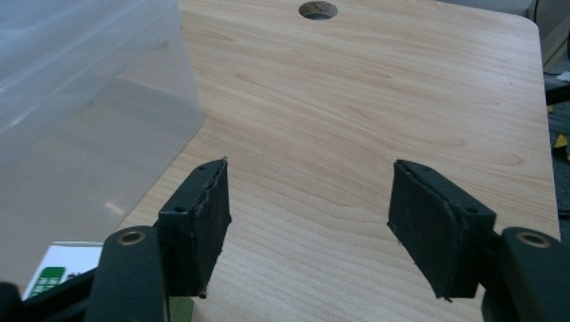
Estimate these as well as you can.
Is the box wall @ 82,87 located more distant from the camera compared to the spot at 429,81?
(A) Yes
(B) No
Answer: B
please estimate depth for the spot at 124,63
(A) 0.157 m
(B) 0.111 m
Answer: A
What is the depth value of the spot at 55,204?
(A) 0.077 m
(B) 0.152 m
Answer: B
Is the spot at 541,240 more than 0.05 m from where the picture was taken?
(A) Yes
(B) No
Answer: A
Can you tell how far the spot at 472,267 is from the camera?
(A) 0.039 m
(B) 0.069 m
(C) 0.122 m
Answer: B
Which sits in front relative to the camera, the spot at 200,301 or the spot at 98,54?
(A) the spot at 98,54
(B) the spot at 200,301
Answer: A
